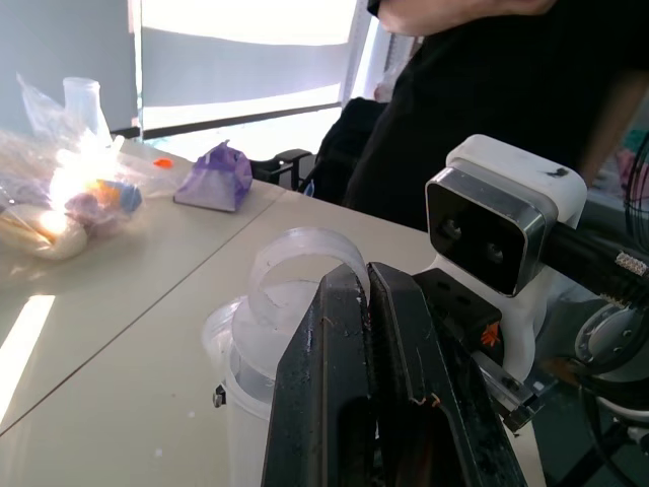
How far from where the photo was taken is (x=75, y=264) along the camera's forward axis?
0.43 metres

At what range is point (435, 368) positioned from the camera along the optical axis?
6.2 centimetres

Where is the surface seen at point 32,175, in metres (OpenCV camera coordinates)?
(-0.311, -0.075, 0.426)

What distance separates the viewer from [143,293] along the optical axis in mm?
412

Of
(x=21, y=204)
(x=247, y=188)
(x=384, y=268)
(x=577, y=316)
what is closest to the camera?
(x=384, y=268)

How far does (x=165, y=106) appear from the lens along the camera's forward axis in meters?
1.06

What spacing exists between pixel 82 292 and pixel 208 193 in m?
0.24

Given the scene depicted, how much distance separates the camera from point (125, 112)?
0.95 meters

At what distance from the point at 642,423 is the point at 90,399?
15.08 inches

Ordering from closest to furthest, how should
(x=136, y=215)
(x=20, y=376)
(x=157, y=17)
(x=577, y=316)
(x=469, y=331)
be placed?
1. (x=469, y=331)
2. (x=577, y=316)
3. (x=20, y=376)
4. (x=136, y=215)
5. (x=157, y=17)

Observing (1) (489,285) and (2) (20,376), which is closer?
(1) (489,285)

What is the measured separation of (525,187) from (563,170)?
0.01 metres

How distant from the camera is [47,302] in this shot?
37.3 centimetres

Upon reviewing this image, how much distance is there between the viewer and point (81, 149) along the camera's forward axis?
0.51 m

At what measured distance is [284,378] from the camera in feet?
0.21

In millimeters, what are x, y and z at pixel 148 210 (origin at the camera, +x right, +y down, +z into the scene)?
(-242, -48, 557)

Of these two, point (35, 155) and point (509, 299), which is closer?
point (509, 299)

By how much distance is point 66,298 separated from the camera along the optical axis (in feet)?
1.26

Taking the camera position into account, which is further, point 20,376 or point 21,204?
point 21,204

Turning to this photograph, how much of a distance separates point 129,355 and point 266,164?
0.89 meters

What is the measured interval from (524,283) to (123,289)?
39.1 cm

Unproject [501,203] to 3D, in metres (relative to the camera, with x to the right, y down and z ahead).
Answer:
(0.057, -0.013, 0.125)

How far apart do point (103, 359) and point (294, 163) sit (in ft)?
3.43
